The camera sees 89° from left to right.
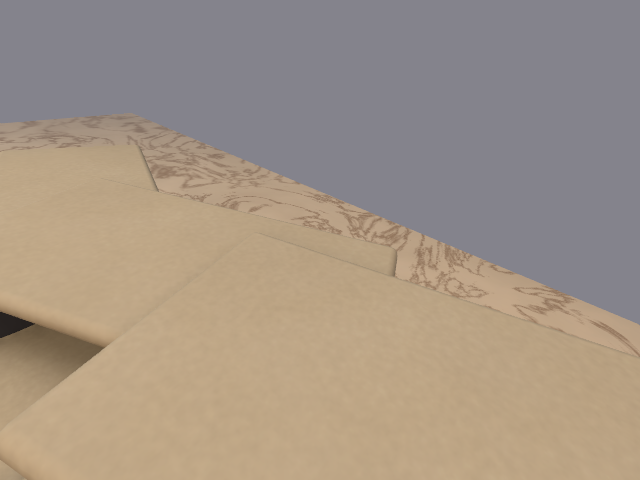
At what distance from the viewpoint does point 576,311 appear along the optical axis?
3.052ft

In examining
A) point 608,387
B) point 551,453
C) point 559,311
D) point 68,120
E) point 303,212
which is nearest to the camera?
point 551,453

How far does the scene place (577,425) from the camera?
176 mm

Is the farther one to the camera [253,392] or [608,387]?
[608,387]

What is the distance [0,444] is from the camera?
14.3cm

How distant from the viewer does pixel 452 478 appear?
148 millimetres

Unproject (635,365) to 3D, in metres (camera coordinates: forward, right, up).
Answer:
(0.218, 0.212, -0.084)

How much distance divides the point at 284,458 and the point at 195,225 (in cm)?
27.6

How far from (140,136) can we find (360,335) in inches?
81.00

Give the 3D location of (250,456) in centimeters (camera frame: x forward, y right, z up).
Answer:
(14.6, -3.1, -9.8)

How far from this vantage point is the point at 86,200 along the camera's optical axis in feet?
1.267

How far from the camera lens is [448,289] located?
953 mm

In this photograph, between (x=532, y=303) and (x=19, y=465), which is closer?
(x=19, y=465)

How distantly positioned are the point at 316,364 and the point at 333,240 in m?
0.193

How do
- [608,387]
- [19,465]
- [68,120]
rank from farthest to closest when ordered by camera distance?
1. [68,120]
2. [608,387]
3. [19,465]

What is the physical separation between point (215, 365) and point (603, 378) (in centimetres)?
24.1

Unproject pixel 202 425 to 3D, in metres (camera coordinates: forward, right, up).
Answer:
(0.155, -0.056, -0.089)

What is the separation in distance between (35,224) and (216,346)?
0.921 ft

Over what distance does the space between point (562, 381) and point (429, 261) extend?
0.895m

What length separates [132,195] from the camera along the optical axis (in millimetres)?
409

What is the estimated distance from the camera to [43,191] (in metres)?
0.455

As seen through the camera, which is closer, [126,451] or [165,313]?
[126,451]

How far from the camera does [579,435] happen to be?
0.563ft
